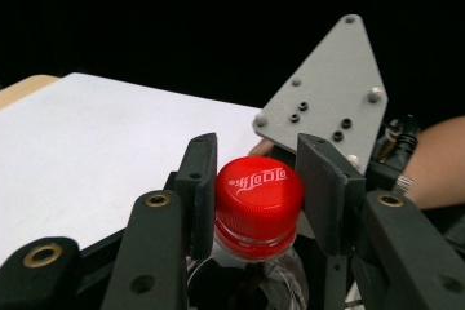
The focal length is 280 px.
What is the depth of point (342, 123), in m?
0.15
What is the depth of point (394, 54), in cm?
64.5
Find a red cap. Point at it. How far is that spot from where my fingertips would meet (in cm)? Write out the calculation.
Where the fingertips would meet: pixel (263, 171), depth ≈ 11.2 cm
Red cap: pixel (258, 185), depth ≈ 10.0 cm
Forward = object depth − fingertip depth = 10.0 − 11.2 = -1.2 cm
Right of the fingertips ≈ -0.3 cm
Down from the fingertips ≈ 0.4 cm
Straight-line distance = √(forward² + right² + down²) = √((-1.2)² + (-0.3)² + 0.4²) = 1.3 cm
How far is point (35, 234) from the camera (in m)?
0.29
